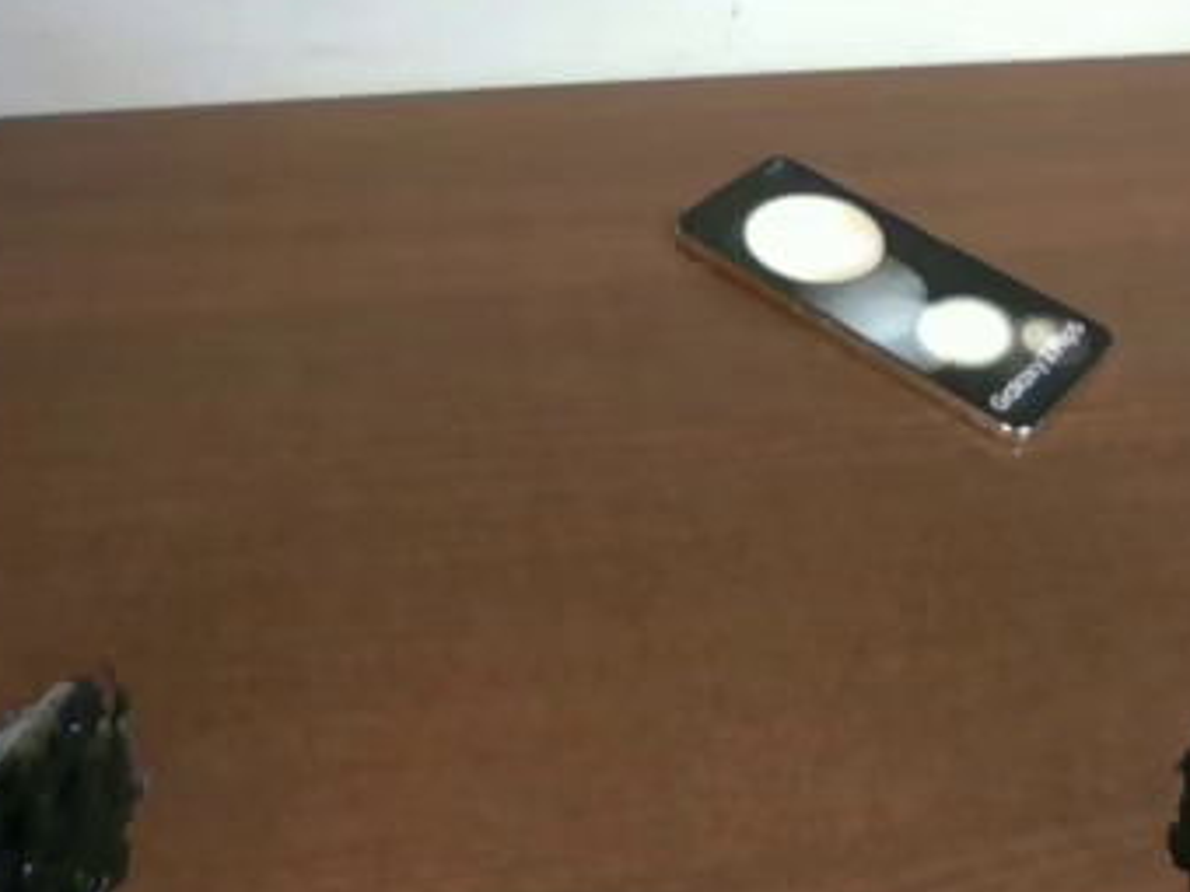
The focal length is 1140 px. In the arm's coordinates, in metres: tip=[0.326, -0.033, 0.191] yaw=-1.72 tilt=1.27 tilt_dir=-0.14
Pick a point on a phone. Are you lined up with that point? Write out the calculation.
Phone: pixel (911, 302)
Going straight down, the gripper lands: below the picture
Offset right in the picture ≈ 0.087 m
Offset up in the picture ≈ 0.286 m
Picture right, in the arm's axes = (cos(yaw), sin(yaw)) = (cos(-1.72), sin(-1.72)) = (-0.149, -0.989)
Picture up, in the arm's axes = (-sin(yaw), cos(yaw)) = (0.989, -0.149)
Move = offset right × picture right + offset up × picture up = 0.087 × (-0.149, -0.989) + 0.286 × (0.989, -0.149) = (0.270, -0.129) m
Goal = tip + move = (0.326, -0.033) + (0.270, -0.129) = (0.596, -0.162) m
Distance to move = √(0.270² + (-0.129)²) = 0.299 m
Lined up (within 0.02 m)? 0.299 ≥ 0.02, so no
